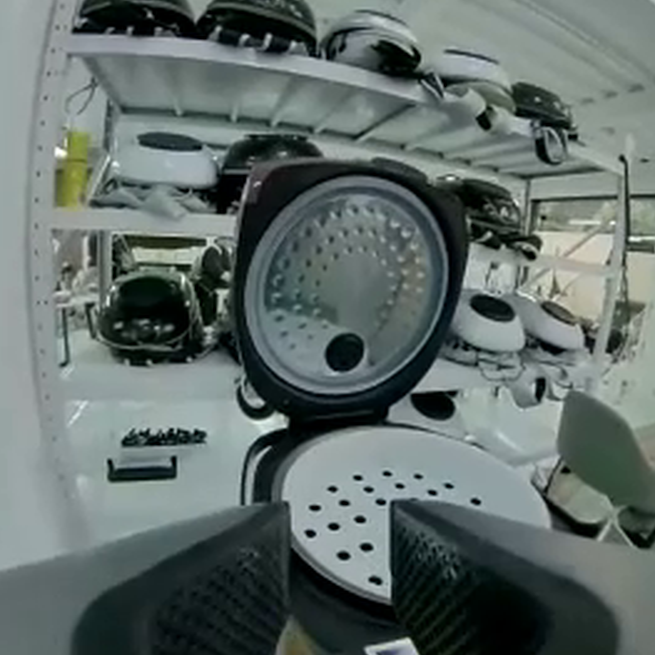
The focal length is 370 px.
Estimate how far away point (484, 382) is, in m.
1.263
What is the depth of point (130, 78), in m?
0.894
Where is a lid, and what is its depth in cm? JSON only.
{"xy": [349, 252], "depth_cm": 38.0}
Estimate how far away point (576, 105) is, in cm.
279.9
